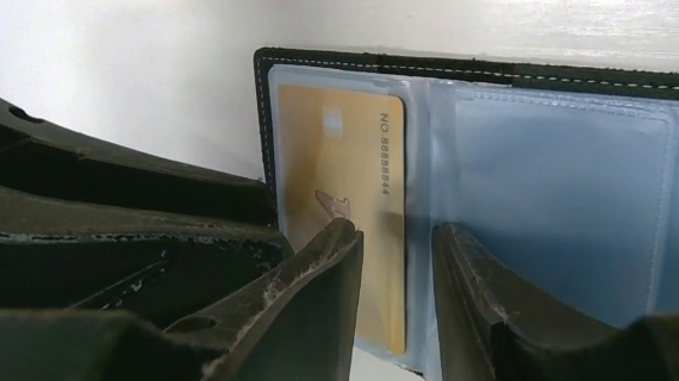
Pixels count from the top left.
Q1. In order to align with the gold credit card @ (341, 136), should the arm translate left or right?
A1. left

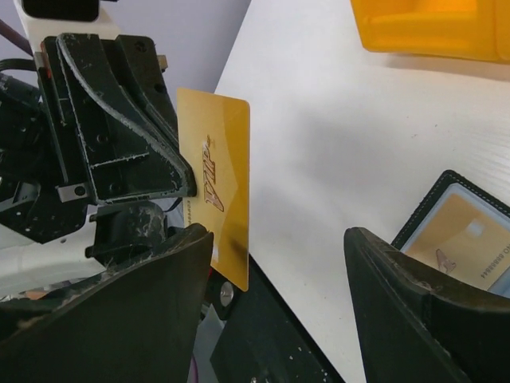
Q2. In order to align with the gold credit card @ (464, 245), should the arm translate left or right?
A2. right

